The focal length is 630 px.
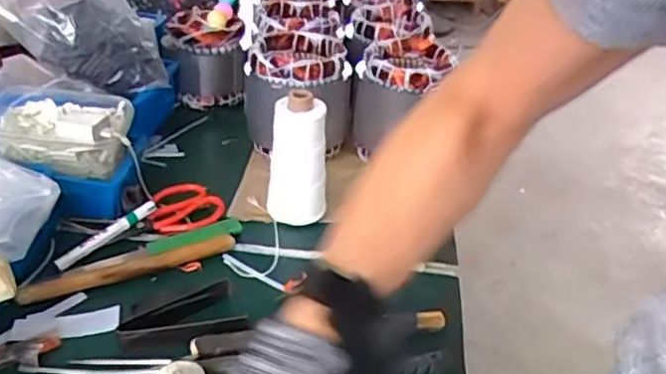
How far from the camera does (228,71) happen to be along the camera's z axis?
1.09m

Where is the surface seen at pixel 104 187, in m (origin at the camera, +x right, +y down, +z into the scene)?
(-0.279, 0.001, 0.769)

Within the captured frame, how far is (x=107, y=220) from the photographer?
0.79m

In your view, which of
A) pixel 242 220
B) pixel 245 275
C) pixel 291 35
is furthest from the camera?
pixel 291 35

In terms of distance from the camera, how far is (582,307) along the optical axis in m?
1.93

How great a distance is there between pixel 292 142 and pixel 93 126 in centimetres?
23.6

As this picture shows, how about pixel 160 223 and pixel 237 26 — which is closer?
pixel 160 223

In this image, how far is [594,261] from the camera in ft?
6.73

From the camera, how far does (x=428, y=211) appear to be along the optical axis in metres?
0.38

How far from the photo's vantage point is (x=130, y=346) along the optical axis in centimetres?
61.6

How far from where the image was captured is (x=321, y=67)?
858 millimetres

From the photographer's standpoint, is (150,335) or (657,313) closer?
(657,313)

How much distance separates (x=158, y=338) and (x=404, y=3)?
81.4 centimetres

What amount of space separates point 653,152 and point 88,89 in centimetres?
229.4

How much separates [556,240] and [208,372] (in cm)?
174.1

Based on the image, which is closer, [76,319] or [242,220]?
[76,319]

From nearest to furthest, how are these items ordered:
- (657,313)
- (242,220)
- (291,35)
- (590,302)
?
1. (657,313)
2. (242,220)
3. (291,35)
4. (590,302)

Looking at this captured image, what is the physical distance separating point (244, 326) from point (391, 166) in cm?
31.8

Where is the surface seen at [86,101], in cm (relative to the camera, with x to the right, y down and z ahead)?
(-32.5, -11.1, 84.0)

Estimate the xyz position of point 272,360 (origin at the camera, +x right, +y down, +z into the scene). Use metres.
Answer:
(-0.032, 0.090, 0.324)

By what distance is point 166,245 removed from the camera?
74.9cm

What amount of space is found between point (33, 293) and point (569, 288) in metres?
1.70

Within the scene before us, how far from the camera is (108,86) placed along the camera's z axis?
88.1 centimetres
